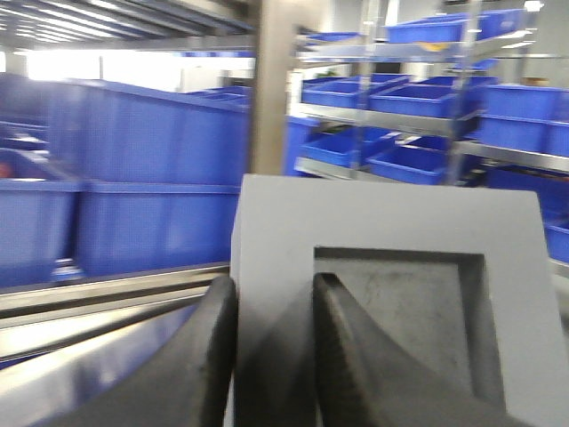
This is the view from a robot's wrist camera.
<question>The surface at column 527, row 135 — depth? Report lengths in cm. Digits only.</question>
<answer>229.2</answer>
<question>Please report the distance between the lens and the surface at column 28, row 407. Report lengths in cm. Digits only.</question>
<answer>49.6</answer>
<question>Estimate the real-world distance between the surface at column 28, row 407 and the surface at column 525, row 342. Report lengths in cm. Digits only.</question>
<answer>54.6</answer>
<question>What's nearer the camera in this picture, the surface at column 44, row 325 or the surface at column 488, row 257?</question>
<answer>surface at column 488, row 257</answer>
